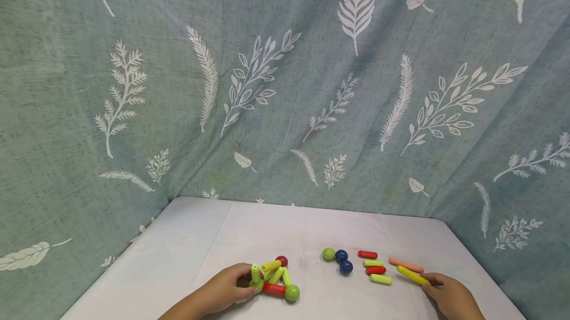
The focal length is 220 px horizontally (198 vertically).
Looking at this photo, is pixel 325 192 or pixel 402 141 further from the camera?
pixel 325 192

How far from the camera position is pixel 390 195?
2.565ft

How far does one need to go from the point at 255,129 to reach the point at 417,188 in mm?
612

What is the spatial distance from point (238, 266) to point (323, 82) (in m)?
0.572

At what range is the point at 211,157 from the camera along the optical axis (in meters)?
0.754

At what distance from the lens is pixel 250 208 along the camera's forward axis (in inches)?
30.96

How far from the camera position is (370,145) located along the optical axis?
0.707 metres

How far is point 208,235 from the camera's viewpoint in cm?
65.0

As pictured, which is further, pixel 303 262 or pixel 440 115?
pixel 440 115

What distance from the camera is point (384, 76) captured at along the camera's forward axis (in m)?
0.627

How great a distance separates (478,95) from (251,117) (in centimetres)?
66.7

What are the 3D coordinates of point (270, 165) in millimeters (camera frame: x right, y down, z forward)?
(-85, 23, 733)

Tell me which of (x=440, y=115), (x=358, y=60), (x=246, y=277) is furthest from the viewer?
(x=440, y=115)

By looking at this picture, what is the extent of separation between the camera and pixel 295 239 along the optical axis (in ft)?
2.173

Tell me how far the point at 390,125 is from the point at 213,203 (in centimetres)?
68.4

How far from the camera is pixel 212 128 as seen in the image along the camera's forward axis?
0.683 metres

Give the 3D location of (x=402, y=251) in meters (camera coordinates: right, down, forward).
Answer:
(0.318, 0.308, 0.643)

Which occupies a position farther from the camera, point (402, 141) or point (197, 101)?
point (402, 141)

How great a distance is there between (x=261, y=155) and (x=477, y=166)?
2.214ft

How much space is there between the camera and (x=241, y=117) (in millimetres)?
688

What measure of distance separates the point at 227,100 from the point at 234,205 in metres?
0.412

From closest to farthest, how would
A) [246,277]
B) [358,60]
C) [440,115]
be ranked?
1. [246,277]
2. [358,60]
3. [440,115]

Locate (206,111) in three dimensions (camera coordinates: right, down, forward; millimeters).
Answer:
(-260, -156, 624)
